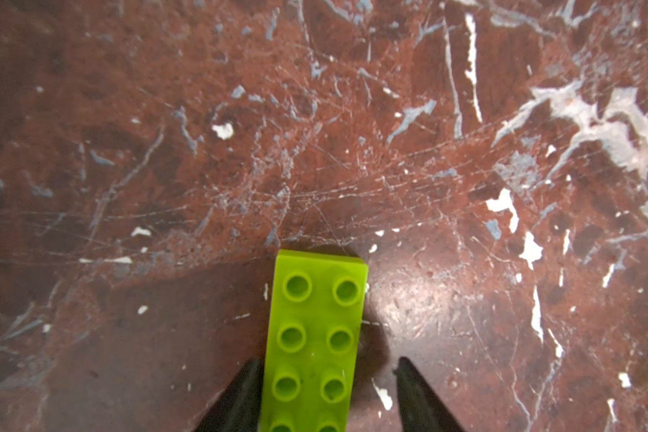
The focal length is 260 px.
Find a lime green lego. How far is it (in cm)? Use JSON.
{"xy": [318, 291], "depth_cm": 8.7}
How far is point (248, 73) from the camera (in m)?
0.085
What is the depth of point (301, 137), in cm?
9.0
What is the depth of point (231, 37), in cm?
8.3
